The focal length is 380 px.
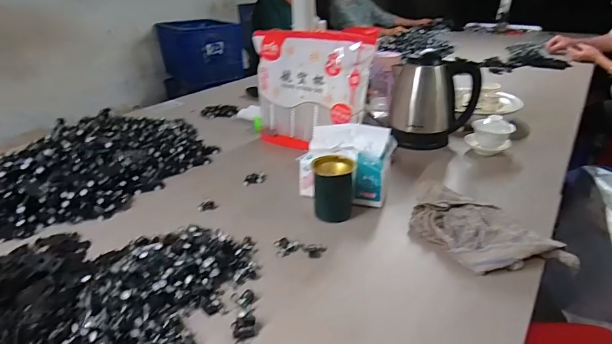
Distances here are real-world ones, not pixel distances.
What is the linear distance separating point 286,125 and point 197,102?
53.6 cm

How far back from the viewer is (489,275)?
0.53 meters

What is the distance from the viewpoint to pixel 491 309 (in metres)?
0.48

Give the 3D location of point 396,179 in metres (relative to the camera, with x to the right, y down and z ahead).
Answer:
(0.190, 0.015, 0.789)

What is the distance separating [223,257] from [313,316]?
160mm

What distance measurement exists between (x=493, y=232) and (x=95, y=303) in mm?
559

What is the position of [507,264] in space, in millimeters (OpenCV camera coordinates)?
(288, 132, 534)

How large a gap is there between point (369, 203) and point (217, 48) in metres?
2.40

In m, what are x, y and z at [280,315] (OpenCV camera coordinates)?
(-0.034, 0.187, 0.488)

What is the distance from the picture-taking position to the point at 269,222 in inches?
26.34

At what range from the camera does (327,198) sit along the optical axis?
65.8cm

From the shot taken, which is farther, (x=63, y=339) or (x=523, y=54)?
(x=523, y=54)

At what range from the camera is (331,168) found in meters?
0.66

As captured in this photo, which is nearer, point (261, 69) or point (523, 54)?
point (261, 69)

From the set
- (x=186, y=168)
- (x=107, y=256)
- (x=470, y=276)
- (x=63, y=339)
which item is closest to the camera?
(x=63, y=339)

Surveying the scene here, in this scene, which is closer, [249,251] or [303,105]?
[249,251]

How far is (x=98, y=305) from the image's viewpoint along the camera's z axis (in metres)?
0.48

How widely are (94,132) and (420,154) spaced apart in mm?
747

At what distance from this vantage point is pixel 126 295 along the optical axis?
0.47 meters

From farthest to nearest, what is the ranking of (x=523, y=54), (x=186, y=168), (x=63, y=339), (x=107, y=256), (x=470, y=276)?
(x=523, y=54), (x=186, y=168), (x=107, y=256), (x=470, y=276), (x=63, y=339)

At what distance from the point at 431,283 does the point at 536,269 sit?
156 mm

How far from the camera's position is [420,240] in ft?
2.01

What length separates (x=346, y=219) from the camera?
67.7 centimetres
